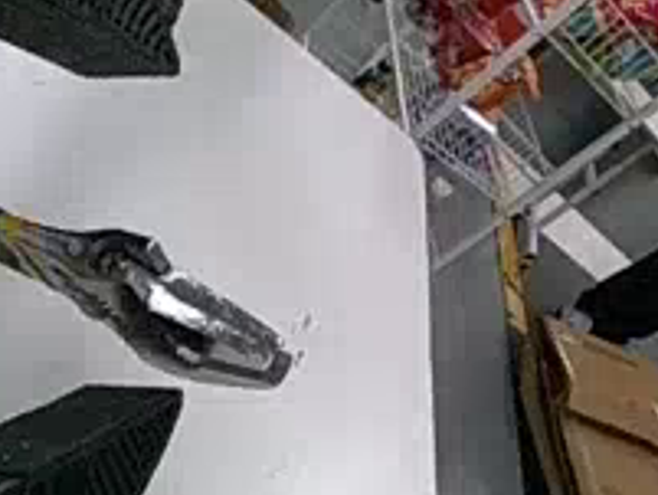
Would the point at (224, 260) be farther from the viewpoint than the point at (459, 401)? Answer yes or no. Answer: No
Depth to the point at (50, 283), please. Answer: Approx. 0.16 m
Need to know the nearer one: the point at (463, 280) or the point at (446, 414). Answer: The point at (446, 414)
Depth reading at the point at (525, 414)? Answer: Approx. 2.18 m
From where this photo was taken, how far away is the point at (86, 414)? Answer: Approx. 0.16 m
